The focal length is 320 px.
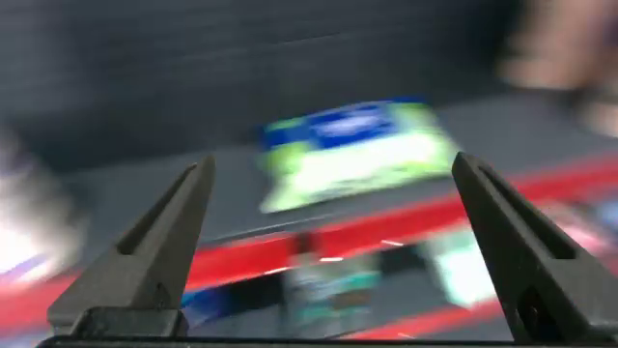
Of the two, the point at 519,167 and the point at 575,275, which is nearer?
the point at 575,275

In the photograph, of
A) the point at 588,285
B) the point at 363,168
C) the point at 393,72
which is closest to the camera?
the point at 588,285

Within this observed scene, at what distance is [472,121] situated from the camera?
41.4 centimetres

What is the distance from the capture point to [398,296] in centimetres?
68.7

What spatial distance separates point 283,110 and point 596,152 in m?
0.381

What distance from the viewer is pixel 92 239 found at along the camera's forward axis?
1.044 ft

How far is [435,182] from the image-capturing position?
1.131ft

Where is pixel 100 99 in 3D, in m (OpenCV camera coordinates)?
(-0.325, -0.117, 0.490)

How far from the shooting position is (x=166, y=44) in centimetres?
45.5

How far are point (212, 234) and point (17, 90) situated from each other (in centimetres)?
40.3

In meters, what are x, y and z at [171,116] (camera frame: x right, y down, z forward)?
(-0.200, -0.083, 0.457)

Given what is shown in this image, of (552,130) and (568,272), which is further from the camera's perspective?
(552,130)

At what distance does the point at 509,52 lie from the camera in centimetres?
50.6

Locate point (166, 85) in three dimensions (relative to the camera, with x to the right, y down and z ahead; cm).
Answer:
(-22.4, -13.9, 49.5)

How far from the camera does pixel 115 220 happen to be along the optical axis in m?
0.334

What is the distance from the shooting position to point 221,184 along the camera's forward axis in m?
0.362

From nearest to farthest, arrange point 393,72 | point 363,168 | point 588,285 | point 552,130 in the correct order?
point 588,285 < point 363,168 < point 552,130 < point 393,72

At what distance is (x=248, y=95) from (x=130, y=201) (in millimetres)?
229

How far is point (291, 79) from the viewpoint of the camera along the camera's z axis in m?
0.510

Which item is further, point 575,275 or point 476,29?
point 476,29

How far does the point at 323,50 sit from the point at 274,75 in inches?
3.52

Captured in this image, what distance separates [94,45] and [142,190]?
9.35 inches

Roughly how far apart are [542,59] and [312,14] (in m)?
0.323
